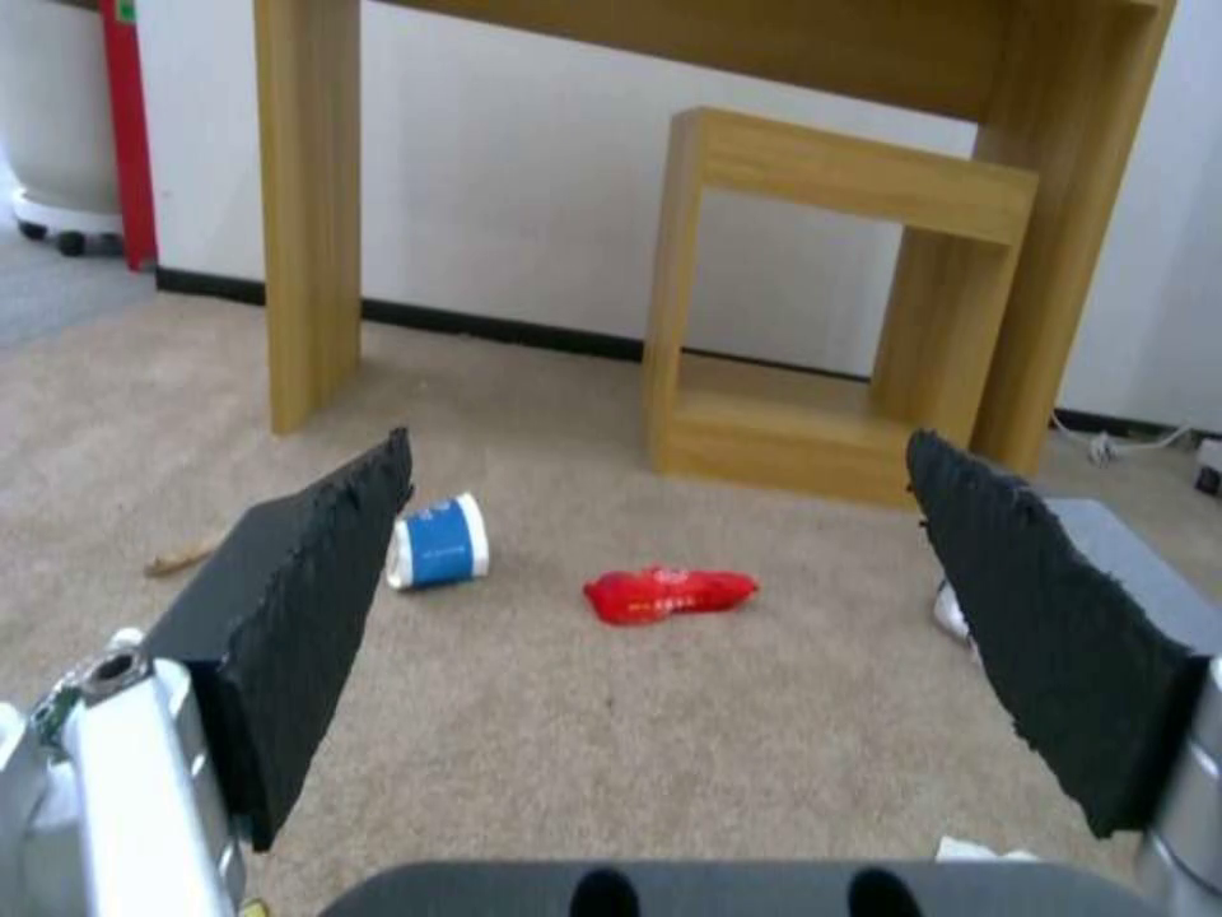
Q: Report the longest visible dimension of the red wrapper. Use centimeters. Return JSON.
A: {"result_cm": 22.3}
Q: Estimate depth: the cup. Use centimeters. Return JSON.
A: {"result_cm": 73.7}
